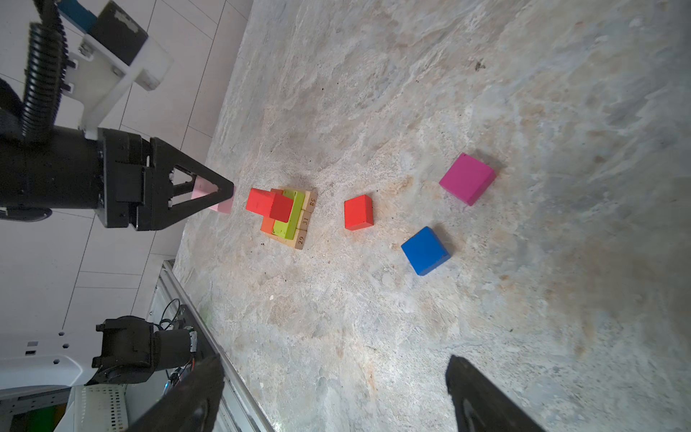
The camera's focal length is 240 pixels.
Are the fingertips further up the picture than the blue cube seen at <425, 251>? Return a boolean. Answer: false
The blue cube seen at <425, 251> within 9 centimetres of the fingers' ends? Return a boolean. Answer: false
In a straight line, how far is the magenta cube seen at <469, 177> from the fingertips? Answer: 17.9 centimetres
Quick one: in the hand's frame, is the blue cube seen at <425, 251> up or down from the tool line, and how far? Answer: down 2.0 centimetres
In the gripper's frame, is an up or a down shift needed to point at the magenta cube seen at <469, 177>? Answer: up
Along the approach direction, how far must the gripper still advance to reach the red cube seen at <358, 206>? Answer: 18.6 centimetres
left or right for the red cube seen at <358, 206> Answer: right
